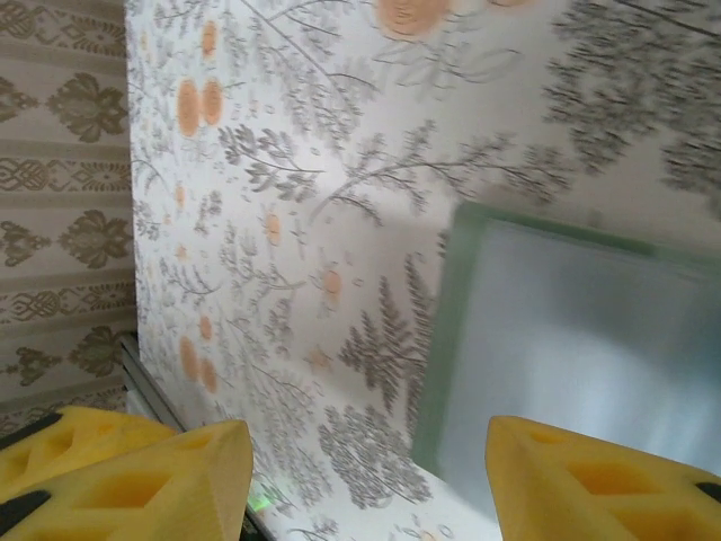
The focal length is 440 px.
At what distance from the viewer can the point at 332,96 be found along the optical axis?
198 millimetres

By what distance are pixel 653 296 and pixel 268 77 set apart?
207 mm

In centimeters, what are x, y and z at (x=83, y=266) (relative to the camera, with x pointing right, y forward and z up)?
(-31.9, 49.7, 0.4)

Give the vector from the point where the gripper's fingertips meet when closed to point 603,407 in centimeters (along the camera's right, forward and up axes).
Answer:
(6.8, 3.3, -0.4)

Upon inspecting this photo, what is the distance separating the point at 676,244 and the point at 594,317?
29mm

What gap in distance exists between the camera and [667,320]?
0.112 meters

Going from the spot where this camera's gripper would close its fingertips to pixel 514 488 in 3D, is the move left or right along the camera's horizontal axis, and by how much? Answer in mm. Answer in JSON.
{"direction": "right", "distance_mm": 26}

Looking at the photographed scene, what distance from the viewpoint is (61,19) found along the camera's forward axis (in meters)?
0.422

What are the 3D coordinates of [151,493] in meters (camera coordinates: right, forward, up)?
(-0.035, 0.072, -0.037)

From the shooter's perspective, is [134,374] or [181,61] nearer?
[181,61]

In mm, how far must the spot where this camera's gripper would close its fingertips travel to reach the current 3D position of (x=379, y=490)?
133

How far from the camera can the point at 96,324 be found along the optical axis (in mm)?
523

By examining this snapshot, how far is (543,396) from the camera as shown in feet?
0.458

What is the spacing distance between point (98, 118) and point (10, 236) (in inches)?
5.90

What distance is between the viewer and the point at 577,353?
0.130 meters

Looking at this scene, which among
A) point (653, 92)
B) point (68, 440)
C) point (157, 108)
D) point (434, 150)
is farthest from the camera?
point (157, 108)

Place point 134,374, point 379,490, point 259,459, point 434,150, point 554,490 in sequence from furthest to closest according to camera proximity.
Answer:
point 134,374, point 259,459, point 379,490, point 434,150, point 554,490

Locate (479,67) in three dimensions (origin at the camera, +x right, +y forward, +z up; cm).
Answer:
(3.8, 14.3, 6.6)

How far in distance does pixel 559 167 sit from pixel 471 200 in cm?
3.1

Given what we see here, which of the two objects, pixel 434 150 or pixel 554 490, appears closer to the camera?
pixel 554 490

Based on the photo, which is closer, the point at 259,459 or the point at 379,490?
the point at 379,490

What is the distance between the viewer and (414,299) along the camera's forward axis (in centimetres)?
17.6

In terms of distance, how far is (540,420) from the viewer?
0.462ft

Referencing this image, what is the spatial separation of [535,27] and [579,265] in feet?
0.233

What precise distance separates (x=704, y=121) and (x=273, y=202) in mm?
194

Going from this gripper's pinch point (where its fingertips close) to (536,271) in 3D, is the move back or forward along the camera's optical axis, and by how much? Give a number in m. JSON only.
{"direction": "forward", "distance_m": 0.043}

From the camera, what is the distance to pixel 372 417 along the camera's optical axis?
0.204 meters
